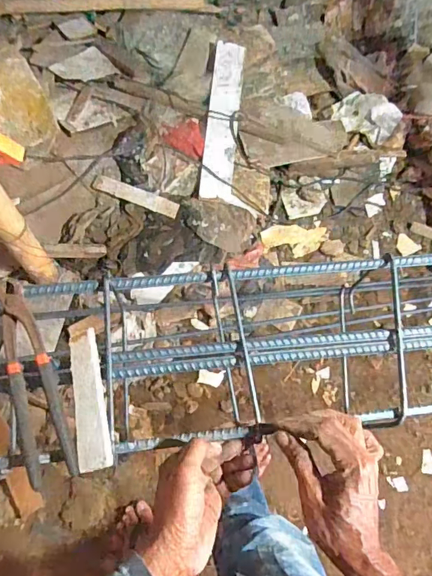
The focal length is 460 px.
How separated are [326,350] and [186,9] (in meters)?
1.304

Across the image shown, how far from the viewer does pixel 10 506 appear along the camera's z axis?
119.0 cm

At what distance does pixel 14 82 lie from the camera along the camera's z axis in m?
1.327

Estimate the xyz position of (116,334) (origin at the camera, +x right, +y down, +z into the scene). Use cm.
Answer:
(-29.4, 13.7, 134.9)

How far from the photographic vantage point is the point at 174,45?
5.121ft

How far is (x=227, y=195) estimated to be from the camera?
4.655 feet

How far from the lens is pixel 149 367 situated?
132.9 centimetres

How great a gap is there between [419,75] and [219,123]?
834 mm

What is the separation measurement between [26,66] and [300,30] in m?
1.021

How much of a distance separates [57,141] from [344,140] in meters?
0.918

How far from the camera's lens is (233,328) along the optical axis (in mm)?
1373

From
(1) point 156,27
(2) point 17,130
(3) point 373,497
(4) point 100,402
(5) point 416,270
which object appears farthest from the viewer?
(1) point 156,27

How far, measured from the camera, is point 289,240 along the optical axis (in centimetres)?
147.9

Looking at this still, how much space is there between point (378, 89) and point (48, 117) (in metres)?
1.147

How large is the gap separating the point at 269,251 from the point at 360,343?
39.8cm

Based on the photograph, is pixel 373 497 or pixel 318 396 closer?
pixel 373 497

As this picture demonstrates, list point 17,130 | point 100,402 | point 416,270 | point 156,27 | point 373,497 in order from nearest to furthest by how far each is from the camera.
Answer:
point 373,497 < point 100,402 < point 17,130 < point 416,270 < point 156,27

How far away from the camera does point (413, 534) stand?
3.841 feet

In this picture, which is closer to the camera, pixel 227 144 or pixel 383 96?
pixel 227 144

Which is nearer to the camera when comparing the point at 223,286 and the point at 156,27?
the point at 223,286

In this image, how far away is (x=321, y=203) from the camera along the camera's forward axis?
59.47 inches

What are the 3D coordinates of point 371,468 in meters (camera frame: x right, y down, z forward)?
(0.147, 0.172, 0.435)

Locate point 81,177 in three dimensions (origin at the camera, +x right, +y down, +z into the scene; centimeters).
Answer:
(-40.5, -33.1, 137.8)
